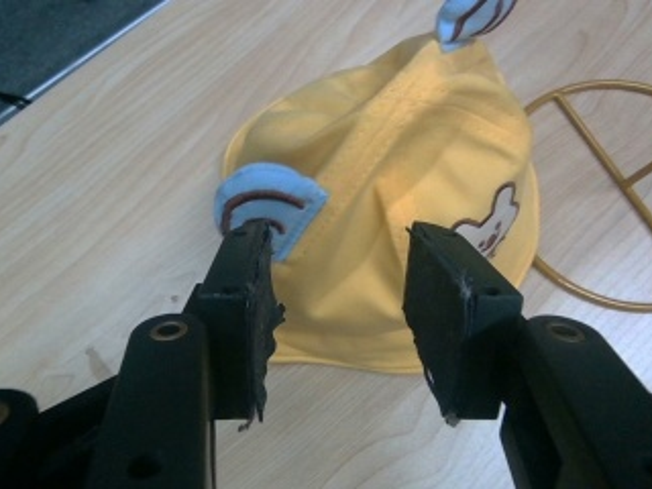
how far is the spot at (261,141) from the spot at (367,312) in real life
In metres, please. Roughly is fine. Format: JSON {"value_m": 0.09}
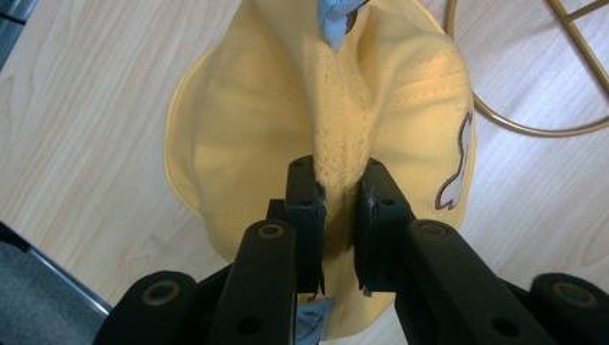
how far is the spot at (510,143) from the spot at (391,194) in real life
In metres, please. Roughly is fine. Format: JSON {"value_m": 0.20}
